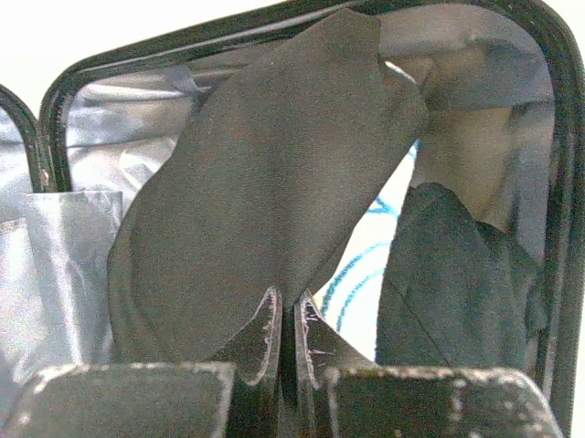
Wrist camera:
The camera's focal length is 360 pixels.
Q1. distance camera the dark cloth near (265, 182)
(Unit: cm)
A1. approx. 17.4 centimeters

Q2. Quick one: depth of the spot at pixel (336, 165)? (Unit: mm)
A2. approx. 145 millimeters

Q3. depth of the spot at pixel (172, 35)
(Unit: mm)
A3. approx. 233 millimeters

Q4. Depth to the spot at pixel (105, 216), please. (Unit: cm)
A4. approx. 36.9 centimeters

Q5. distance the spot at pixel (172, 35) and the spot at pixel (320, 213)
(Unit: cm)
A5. approx. 18.3 centimeters

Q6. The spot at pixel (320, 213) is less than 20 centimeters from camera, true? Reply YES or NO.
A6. YES

